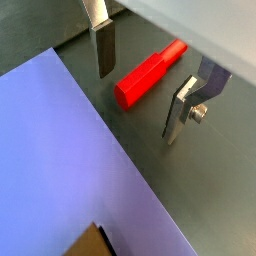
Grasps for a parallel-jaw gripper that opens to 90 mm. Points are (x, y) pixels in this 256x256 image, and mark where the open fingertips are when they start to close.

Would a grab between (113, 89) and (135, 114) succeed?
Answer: Yes

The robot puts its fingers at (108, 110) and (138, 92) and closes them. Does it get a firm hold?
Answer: No

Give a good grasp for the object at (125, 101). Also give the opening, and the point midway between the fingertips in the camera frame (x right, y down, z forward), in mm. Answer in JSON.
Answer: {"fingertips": [[129, 61], [160, 113]], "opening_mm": 66, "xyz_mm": [19, -35, 165]}

